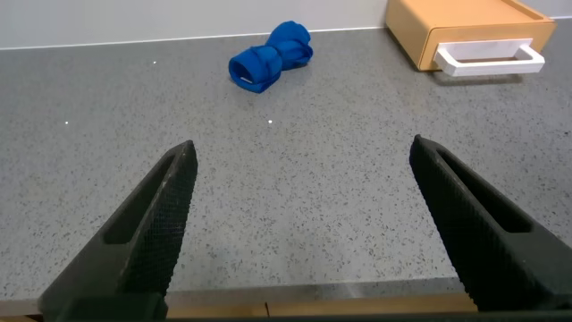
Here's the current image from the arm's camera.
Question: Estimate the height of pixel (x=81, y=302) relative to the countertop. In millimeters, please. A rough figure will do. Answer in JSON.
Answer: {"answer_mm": 201}

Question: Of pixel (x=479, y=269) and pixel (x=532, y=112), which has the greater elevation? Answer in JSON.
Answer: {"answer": "pixel (x=479, y=269)"}

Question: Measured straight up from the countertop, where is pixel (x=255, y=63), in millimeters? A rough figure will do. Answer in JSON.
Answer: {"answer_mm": 41}

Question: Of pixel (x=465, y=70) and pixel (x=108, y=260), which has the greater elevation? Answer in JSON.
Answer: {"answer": "pixel (x=108, y=260)"}

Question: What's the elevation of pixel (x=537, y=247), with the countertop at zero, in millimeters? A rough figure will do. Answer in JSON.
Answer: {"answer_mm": 195}

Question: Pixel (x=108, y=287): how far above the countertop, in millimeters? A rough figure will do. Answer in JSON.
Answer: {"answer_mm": 200}

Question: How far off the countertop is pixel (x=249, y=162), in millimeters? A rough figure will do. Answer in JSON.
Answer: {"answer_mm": 0}

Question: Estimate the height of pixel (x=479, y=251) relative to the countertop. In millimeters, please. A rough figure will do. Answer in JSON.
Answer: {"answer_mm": 186}

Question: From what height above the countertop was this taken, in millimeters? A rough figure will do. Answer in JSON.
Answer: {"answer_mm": 261}

